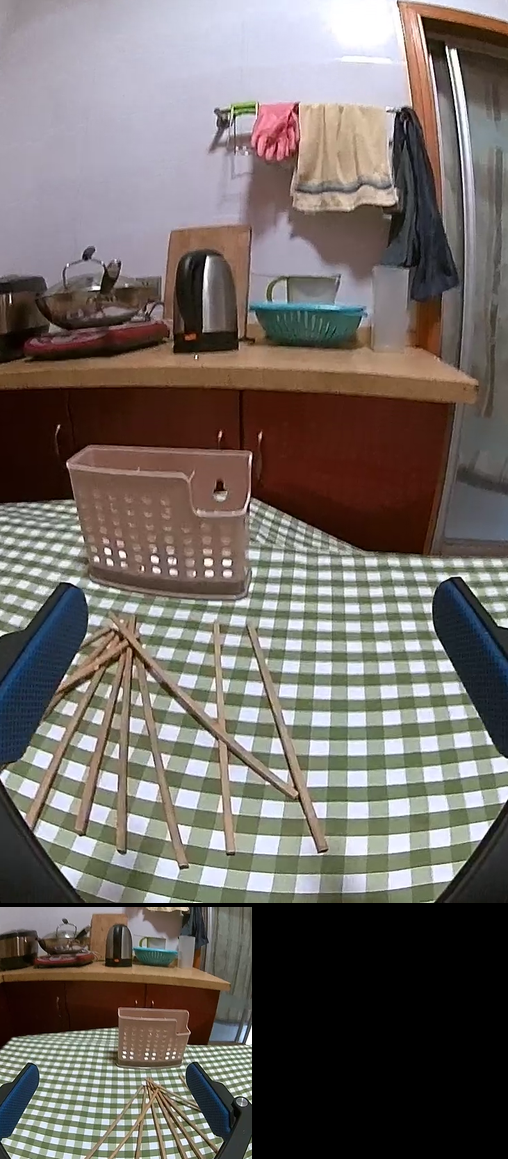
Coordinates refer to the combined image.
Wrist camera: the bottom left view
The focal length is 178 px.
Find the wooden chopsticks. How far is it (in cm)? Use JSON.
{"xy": [156, 1123], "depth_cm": 28.6}
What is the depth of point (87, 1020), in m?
0.844
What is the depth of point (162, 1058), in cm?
44.4
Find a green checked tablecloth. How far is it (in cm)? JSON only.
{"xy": [61, 1083], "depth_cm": 39.4}
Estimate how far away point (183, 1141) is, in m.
0.243
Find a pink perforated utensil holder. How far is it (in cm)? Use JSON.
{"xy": [152, 1039], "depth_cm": 42.1}
